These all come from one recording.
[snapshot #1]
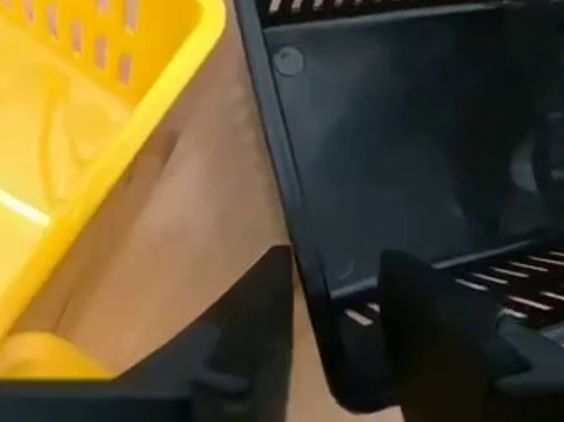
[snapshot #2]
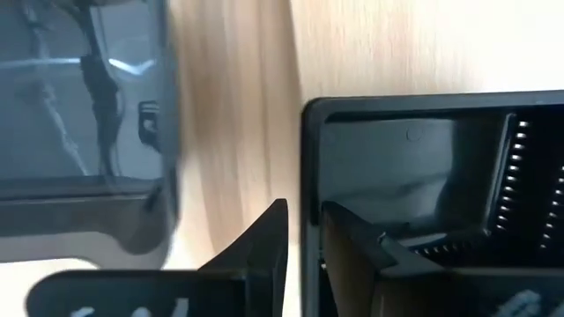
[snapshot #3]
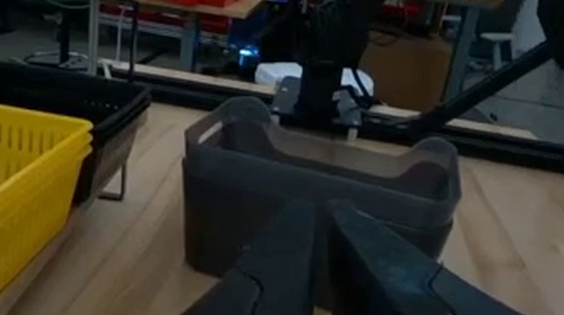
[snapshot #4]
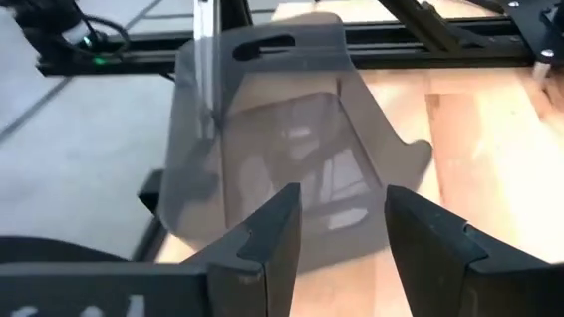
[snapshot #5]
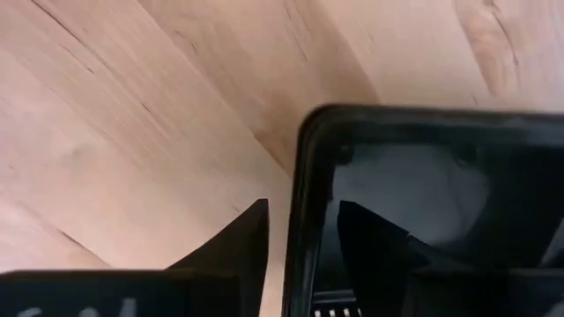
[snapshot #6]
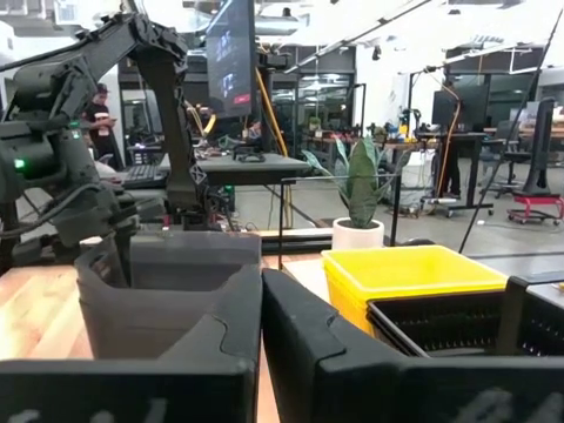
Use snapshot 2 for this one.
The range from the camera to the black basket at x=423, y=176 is 8.1 inches.
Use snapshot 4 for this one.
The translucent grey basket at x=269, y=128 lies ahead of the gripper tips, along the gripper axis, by 7.3 inches.
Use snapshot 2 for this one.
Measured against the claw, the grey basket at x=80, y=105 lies left.
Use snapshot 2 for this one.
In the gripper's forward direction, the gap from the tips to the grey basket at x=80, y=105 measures 3.0 inches.
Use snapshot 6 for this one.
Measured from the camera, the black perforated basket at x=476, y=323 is 14.1 inches away.
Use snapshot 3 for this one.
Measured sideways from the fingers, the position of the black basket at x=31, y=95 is 8.7 inches to the left.
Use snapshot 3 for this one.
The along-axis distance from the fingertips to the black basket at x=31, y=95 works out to 13.8 inches.
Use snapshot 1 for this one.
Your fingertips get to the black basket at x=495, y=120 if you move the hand 2.2 inches to the right, 0.3 inches up and 3.1 inches forward.
